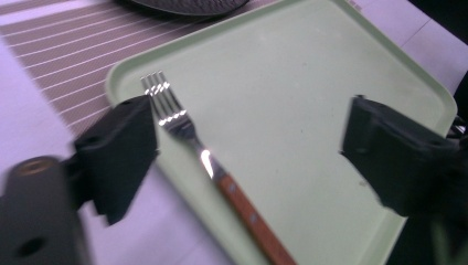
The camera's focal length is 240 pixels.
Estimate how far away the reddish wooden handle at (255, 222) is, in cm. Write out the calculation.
True span ≈ 1.3 cm
Edge pixels: (247, 228), (261, 218)
Span in pixels = √((261 - 247)² + (228 - 218)²) = 17 px
Depth = focal length × true span / span in pixels = 240 × 1.3 / 17 = 18.4 cm
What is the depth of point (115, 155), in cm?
7.3
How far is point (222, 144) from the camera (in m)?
0.208
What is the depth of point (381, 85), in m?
0.316
